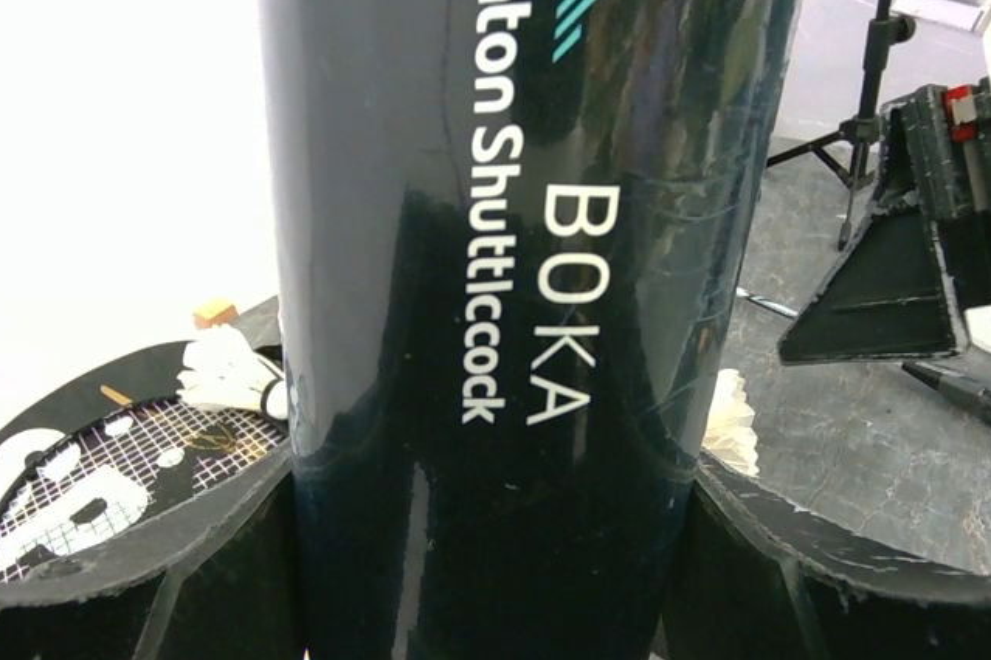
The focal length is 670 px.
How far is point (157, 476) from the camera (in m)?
0.463
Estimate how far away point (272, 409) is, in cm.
47.8
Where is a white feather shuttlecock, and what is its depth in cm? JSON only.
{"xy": [728, 437], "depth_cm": 40.0}
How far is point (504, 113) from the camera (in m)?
0.066
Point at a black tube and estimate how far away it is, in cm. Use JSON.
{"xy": [504, 338], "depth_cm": 7.5}
